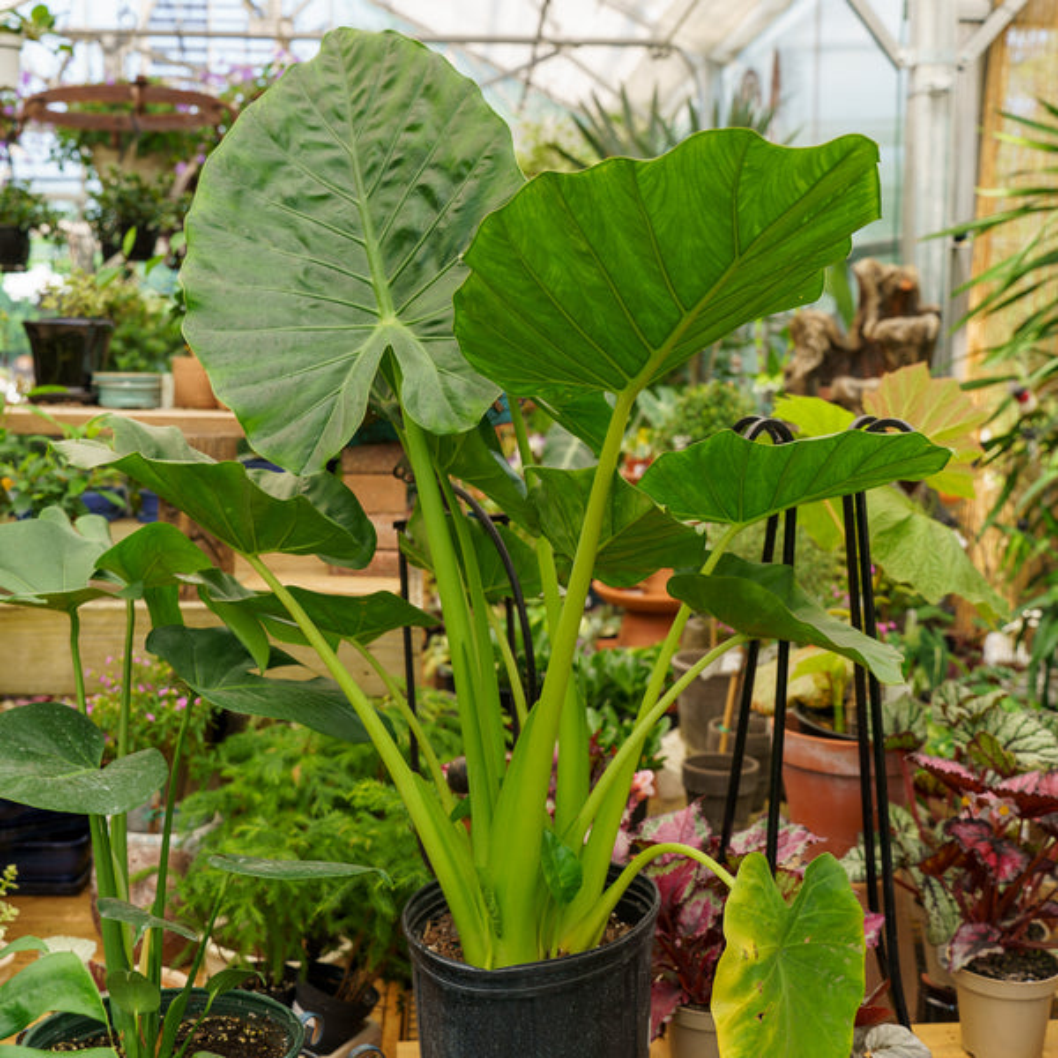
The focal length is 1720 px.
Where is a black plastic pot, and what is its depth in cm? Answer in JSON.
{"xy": [536, 993], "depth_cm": 153.8}
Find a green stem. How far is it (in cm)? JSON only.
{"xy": [545, 734], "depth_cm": 157.0}
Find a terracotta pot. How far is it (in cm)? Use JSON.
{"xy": [829, 787], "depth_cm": 261.5}
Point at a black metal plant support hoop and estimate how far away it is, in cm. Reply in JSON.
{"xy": [863, 707], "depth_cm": 181.9}
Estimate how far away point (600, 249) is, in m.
1.394
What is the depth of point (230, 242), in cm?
158.1
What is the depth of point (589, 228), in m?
1.382
